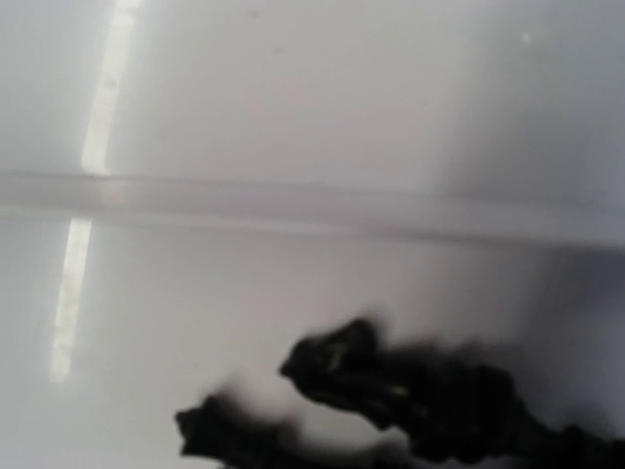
Operator: Estimate the distance between the camera and the surface at column 347, row 144.
Robot: roughly 8.0cm
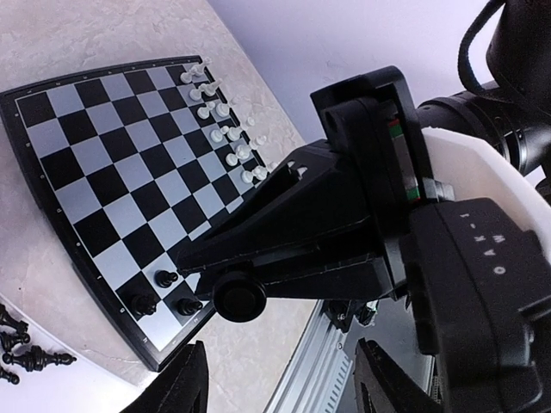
Operator: Estimate the distance between the camera and the surface at column 180, row 322.
Robot: roughly 25.1cm
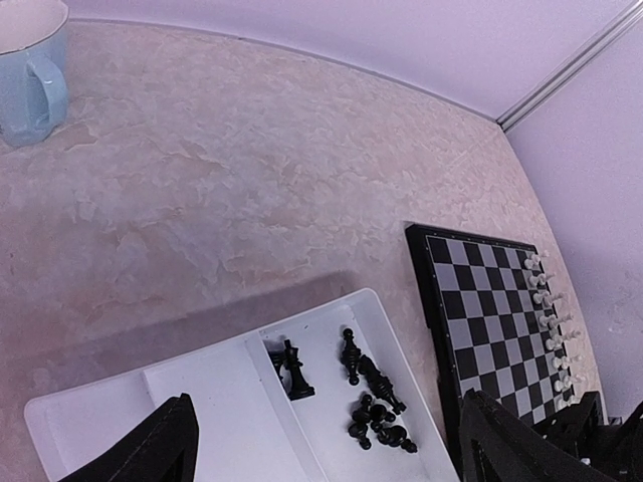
Operator: Estimate the distance between the camera and the surface at column 148, row 233.
Robot: roughly 25.1cm
